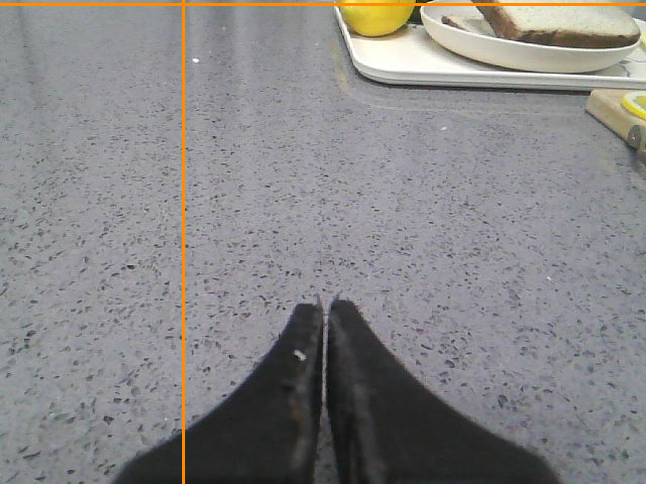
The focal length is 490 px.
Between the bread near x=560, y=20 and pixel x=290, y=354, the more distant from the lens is the bread near x=560, y=20.
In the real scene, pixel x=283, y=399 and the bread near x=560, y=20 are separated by 0.44 meters, point to point.
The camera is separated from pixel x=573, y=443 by 0.15 meters.
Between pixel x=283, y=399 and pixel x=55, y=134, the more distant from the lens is pixel x=55, y=134.
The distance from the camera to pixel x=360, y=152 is 0.29 meters.
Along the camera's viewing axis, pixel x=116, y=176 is 0.25 meters out.
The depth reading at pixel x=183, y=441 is 0.07 meters.
